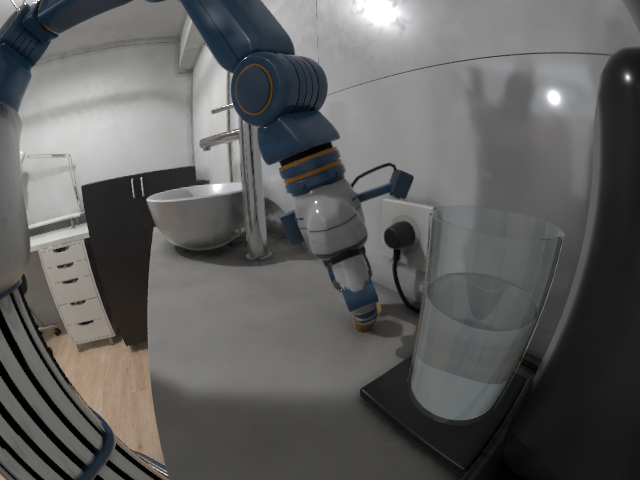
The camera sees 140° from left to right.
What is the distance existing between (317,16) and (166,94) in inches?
77.97

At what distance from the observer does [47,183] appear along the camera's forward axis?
1.260 meters

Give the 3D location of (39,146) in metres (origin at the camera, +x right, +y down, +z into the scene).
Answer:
(-2.255, -0.752, 1.135)

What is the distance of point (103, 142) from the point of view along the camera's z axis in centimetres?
149.4

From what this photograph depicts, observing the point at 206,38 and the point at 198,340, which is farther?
the point at 198,340

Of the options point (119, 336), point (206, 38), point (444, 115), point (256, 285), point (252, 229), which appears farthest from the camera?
point (119, 336)

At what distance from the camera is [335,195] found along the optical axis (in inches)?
8.59

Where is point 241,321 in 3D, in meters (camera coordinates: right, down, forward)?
(-0.100, 0.104, 0.315)

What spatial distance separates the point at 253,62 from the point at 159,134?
7.035 feet

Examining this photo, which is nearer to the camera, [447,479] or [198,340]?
[447,479]

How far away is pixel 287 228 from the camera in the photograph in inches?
9.89

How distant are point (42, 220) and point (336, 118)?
247.1 cm

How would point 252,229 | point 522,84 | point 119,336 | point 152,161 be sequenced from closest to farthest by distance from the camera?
point 522,84, point 252,229, point 119,336, point 152,161

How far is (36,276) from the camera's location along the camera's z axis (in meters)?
1.300

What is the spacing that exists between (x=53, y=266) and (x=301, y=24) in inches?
73.55

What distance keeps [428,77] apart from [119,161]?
225.6cm

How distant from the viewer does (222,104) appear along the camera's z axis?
101.8 centimetres

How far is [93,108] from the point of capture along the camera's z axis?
1.356m

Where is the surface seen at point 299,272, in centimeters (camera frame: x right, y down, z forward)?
(-3.6, 5.7, 45.9)

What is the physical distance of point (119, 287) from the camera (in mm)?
1232

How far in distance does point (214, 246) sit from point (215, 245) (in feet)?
0.038

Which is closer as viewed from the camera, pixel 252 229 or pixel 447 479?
pixel 447 479

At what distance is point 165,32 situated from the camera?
1.402 metres
